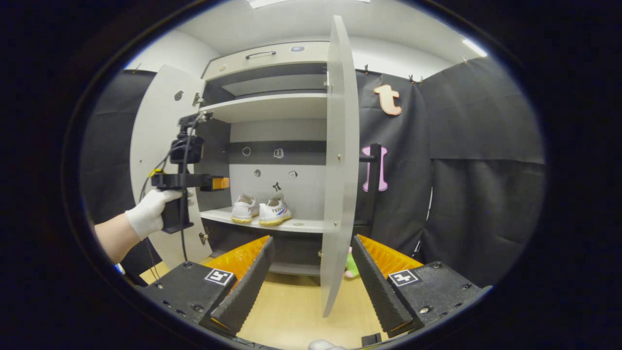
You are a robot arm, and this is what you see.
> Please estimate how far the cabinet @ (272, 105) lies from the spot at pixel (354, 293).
87.5 cm
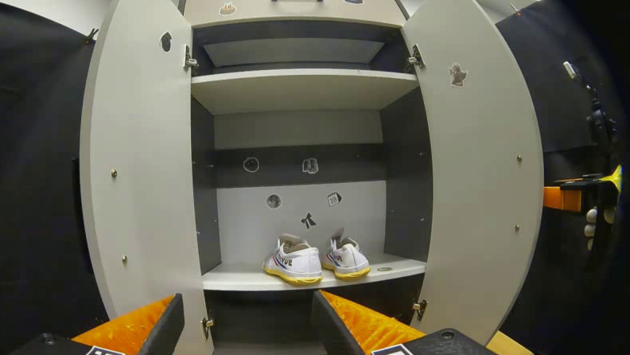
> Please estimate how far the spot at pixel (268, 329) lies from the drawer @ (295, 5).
82.9 cm
